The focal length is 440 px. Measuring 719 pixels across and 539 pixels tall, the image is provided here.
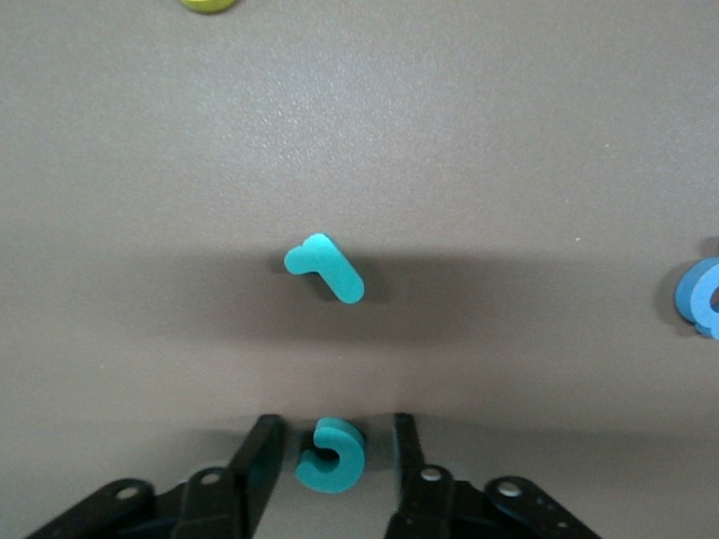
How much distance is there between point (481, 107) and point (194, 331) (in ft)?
0.395

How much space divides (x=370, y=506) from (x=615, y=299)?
11.5cm

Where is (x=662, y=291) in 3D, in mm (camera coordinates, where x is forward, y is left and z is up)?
(149, -104, -6)

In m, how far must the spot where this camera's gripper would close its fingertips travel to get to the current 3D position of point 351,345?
0.041

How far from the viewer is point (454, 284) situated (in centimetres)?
14.8

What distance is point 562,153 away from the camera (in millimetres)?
141

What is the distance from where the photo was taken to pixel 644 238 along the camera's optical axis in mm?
146

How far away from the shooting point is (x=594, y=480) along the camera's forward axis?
161 millimetres

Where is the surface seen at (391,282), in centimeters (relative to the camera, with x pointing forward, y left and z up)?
(14.7, -1.0, -0.3)

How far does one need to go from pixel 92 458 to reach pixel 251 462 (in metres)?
0.071

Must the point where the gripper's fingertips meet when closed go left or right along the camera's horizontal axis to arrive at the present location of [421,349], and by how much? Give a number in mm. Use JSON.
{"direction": "right", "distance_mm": 31}

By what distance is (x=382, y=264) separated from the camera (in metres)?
0.146

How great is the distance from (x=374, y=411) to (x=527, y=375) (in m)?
0.056

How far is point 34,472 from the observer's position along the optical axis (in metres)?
0.155

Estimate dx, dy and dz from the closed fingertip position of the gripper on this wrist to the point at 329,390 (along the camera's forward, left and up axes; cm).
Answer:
(-1.1, 0.1, 2.2)

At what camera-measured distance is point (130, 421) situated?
0.503 ft

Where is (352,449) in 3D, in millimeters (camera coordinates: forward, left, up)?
(151, 4, -61)

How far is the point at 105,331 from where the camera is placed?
0.148 meters

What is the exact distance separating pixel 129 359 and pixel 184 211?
0.055 meters

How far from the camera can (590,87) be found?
138 mm

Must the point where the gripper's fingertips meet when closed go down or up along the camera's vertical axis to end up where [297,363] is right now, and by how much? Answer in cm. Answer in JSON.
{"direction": "up", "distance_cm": 3.1}

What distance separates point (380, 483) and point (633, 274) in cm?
11.6
